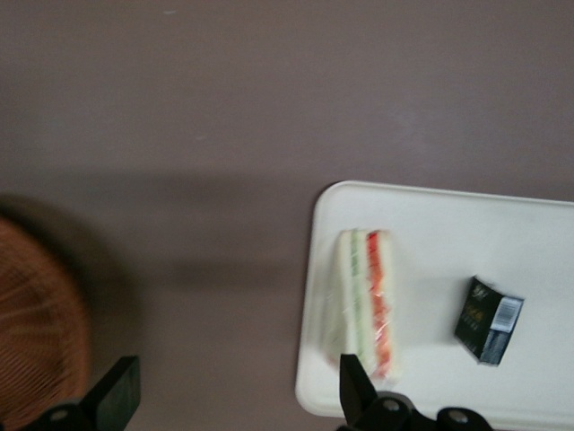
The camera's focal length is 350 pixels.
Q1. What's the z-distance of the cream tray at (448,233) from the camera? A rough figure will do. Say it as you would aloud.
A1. fifteen inches

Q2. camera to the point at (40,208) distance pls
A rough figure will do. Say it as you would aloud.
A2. fourteen inches

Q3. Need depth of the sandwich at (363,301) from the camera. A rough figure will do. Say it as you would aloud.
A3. thirteen inches

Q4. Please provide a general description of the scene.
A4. The photo looks down on a plain brownish-grey surface, with a pale tray on the right holding a sandwich and a small dark box. Part of a round, reddish-brown woven object is visible on the left. Black gripper fingers extend into view along the bottom edge.

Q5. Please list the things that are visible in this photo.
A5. Pale tray, sandwich, small dark box, woven basket, black gripper fingers

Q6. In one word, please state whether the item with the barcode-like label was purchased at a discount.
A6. Unknown

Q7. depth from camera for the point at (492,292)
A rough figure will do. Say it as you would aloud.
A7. thirteen inches

